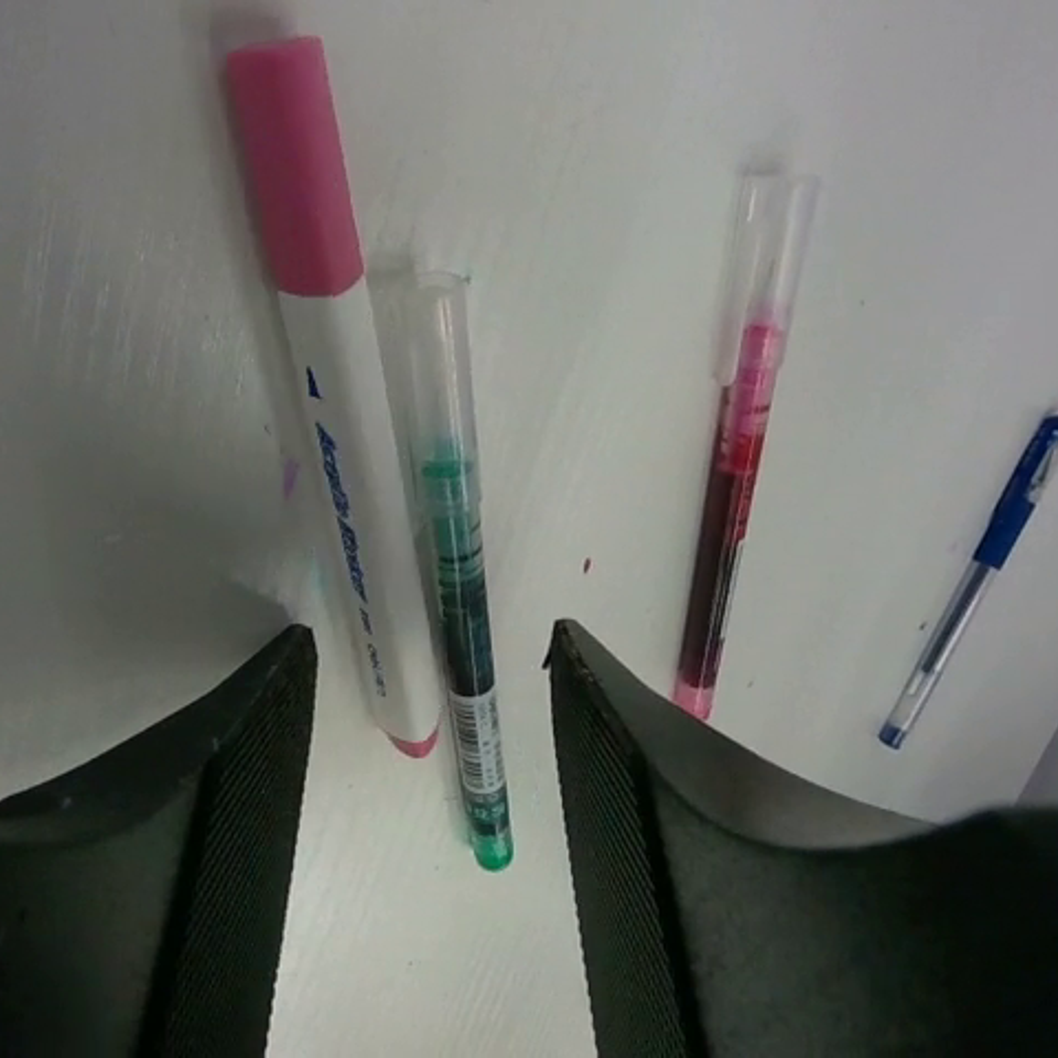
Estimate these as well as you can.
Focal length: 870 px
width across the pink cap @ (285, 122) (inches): 0.5
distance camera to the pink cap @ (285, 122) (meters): 0.109
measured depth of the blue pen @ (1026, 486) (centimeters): 33.5
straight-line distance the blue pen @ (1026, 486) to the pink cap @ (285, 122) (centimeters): 33.9
